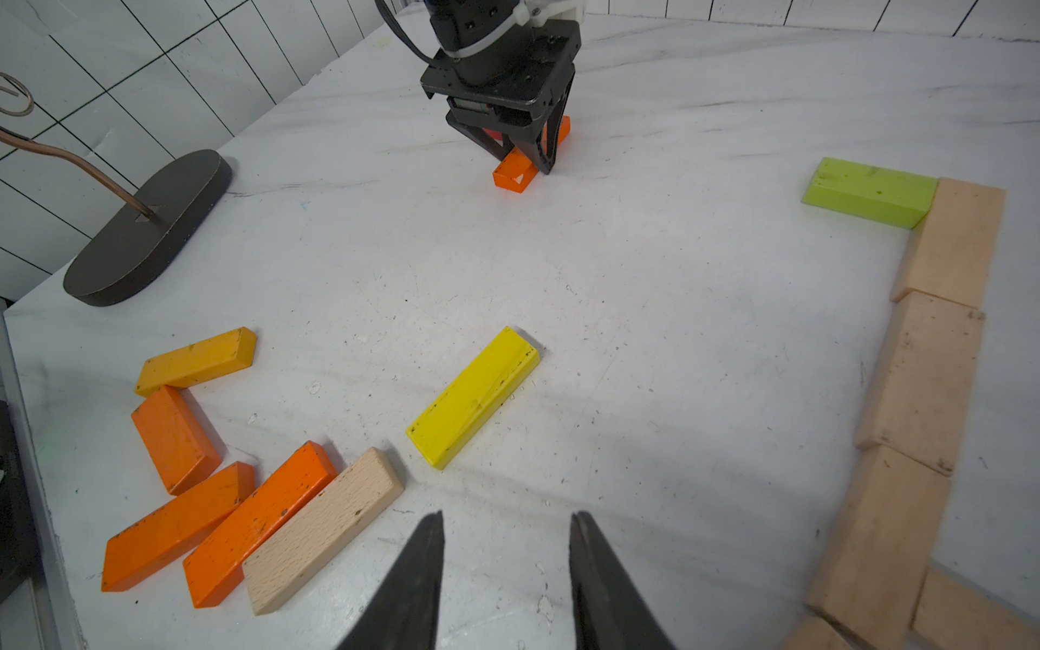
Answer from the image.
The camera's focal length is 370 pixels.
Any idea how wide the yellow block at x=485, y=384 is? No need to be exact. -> 3 cm
